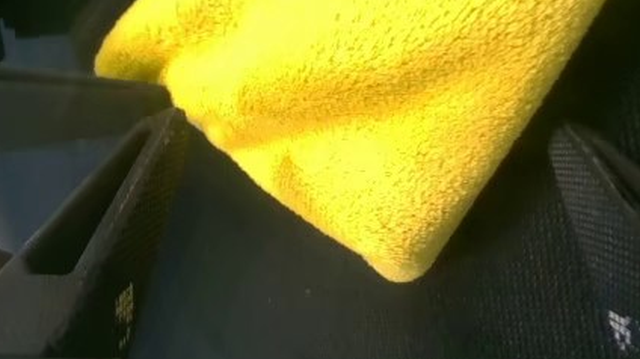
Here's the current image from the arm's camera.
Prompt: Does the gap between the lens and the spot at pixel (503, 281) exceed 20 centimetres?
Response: No

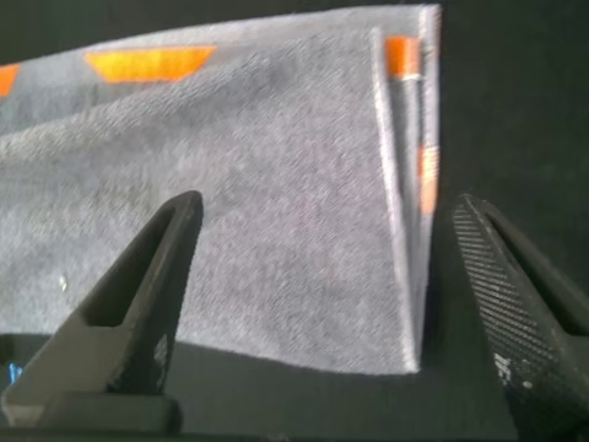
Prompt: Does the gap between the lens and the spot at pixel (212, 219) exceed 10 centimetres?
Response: Yes

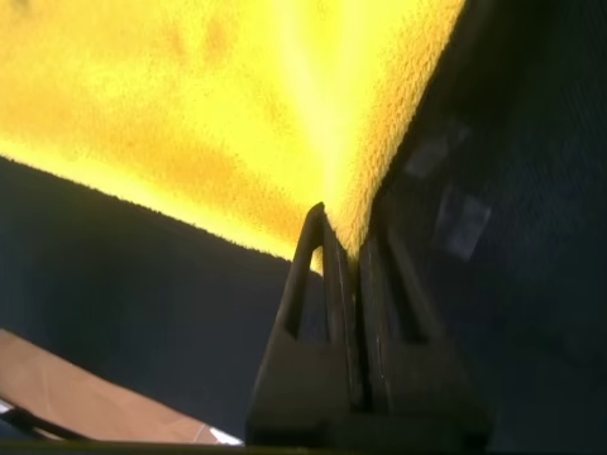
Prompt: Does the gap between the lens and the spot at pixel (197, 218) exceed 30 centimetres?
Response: No

